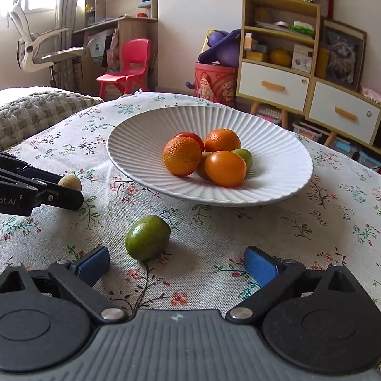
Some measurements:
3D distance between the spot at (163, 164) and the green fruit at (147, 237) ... 97 mm.
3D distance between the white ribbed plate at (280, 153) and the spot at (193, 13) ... 1509 mm.
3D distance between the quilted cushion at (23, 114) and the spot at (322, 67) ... 1248 mm.
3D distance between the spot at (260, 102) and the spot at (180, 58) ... 756 mm.
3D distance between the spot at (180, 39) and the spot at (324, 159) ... 1502 mm.
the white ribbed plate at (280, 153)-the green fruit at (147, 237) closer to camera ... The green fruit.
